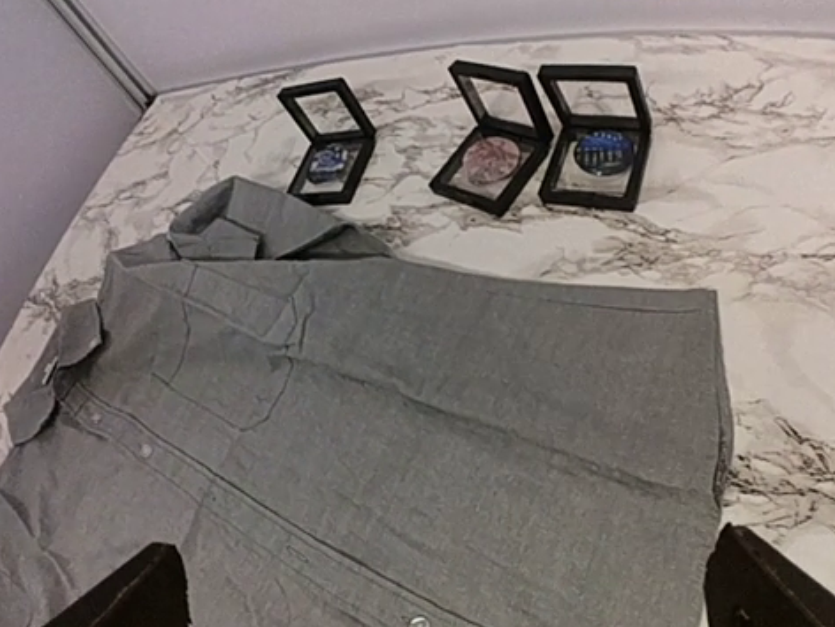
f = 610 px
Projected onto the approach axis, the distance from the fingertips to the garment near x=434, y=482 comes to 19 centimeters.
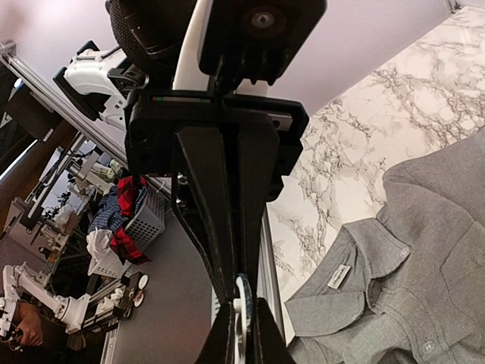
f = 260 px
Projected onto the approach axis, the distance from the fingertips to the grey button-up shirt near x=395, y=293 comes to 5 centimeters.
